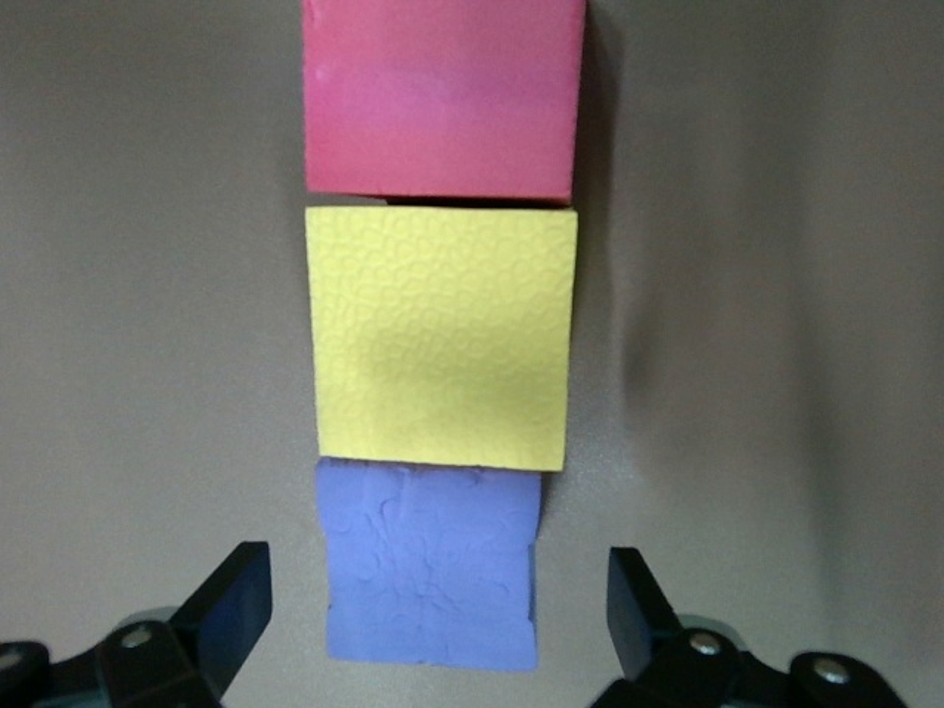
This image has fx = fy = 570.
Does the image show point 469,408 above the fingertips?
yes
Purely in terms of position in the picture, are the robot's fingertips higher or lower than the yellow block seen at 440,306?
lower
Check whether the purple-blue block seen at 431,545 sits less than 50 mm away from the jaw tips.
yes
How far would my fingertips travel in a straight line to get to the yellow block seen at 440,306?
around 83 mm
